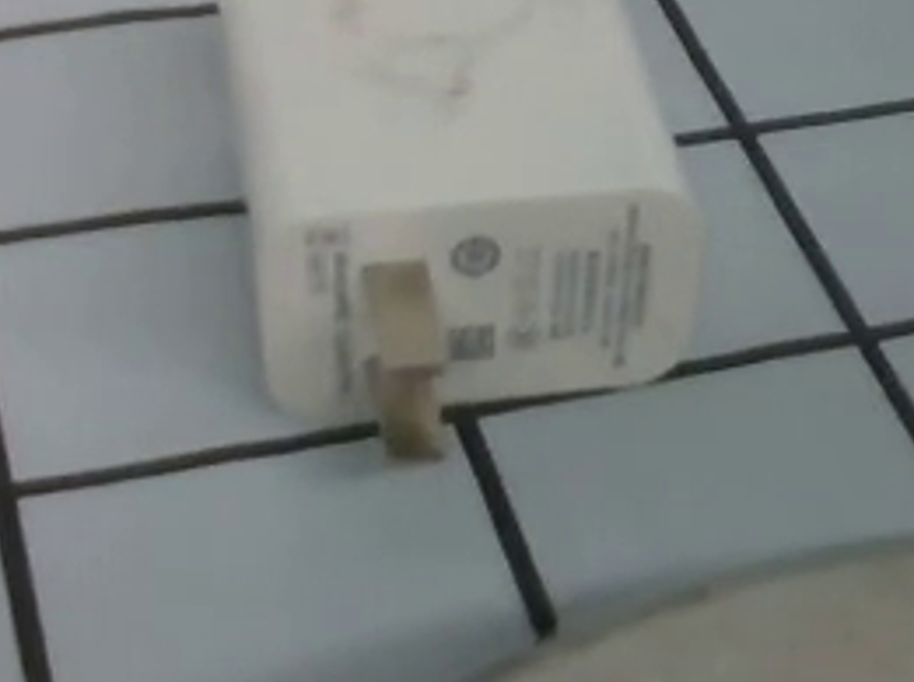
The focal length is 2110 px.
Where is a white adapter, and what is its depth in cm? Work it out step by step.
Pixel: (474, 211)
Endpoints: (249, 203), (674, 155)
Span in pixels = sqrt((674 - 249)**2 + (203 - 155)**2) = 428 px
Actual span ~ 4.5 cm
Distance from the camera = focal length * actual span / span in pixels = 2110 * 4.5 / 428 = 22.2 cm
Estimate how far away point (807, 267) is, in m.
0.258
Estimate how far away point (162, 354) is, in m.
0.235
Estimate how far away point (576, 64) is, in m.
0.235
